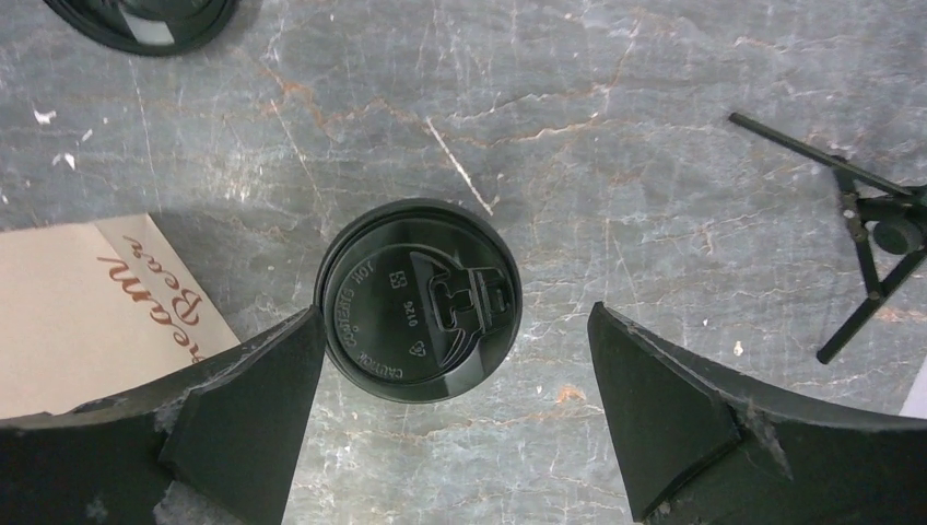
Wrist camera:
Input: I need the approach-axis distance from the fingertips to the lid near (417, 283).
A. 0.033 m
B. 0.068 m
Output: A
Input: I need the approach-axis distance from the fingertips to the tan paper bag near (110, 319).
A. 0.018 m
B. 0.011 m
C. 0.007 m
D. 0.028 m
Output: D
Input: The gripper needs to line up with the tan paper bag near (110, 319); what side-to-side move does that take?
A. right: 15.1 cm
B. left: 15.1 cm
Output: B
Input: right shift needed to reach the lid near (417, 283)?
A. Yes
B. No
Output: B
